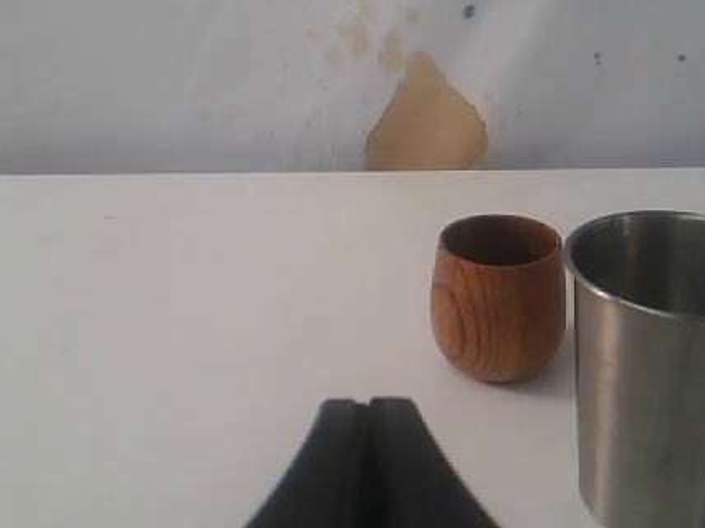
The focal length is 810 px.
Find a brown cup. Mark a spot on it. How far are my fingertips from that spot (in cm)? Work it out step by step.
Where the fingertips would meet: pixel (364, 444), depth ~ 12.0 cm
Brown cup: pixel (497, 297), depth ~ 40.6 cm
Ahead = object depth - fingertip depth = 40.6 - 12.0 = 28.6 cm
Right of the fingertips ~ 7.0 cm
Down from the fingertips ~ 0.3 cm
Straight-line distance = sqrt(ahead**2 + right**2 + down**2) = sqrt(28.6**2 + 7.0**2 + 0.3**2) = 29.4 cm
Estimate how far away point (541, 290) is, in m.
0.408
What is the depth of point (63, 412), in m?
0.434
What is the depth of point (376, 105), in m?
0.729
